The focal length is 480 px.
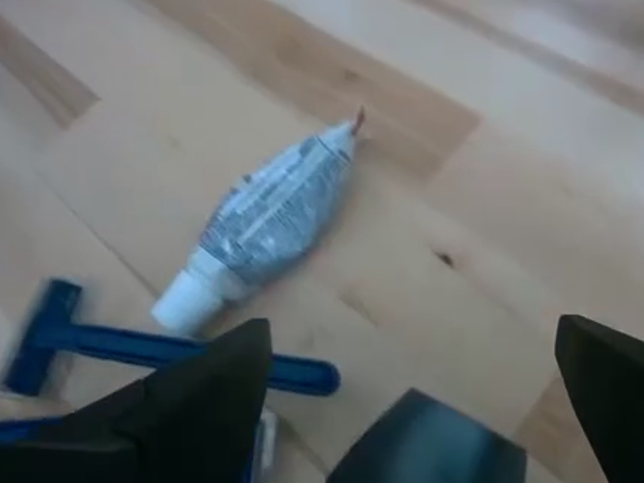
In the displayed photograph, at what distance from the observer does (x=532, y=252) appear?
0.504 ft

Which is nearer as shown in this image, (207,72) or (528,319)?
(528,319)

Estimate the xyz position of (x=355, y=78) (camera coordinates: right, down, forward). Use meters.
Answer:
(0.015, -0.069, 0.204)

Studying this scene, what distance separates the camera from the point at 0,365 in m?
0.187

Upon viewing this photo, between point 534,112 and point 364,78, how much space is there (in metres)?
0.071

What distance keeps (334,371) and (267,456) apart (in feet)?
0.113

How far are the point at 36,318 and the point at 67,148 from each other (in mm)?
86

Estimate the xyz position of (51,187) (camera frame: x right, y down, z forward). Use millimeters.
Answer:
(-114, -23, 219)

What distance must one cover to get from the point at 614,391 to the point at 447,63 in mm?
154

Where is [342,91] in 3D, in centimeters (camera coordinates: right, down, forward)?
(0.9, -6.3, 20.3)

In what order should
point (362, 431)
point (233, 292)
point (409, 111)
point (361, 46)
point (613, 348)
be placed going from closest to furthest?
point (613, 348) < point (362, 431) < point (233, 292) < point (409, 111) < point (361, 46)

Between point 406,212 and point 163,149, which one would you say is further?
point 163,149

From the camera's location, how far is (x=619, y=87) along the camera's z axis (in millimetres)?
172

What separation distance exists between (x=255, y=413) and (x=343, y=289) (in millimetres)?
74

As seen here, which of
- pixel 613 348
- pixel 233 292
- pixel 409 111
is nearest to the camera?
pixel 613 348

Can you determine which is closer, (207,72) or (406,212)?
(406,212)

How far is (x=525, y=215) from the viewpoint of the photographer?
0.525 ft

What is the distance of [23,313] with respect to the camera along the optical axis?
194 mm

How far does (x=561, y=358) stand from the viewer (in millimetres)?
100

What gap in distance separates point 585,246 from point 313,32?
5.93 inches

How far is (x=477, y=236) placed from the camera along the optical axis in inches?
6.35

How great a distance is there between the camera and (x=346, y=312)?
16.2 cm

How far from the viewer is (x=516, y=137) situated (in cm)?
17.3
